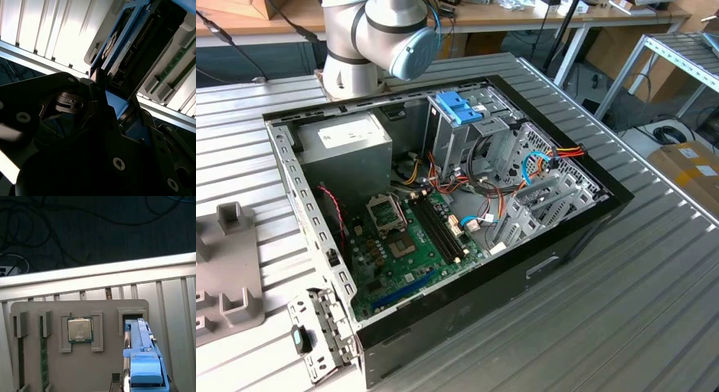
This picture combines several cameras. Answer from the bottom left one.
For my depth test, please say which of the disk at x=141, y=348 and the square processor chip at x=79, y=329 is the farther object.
The square processor chip.
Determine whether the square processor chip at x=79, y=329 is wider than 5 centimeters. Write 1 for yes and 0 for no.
0
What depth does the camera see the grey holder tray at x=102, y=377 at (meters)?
0.344 meters.
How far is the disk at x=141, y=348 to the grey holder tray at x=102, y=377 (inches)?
8.7 inches.
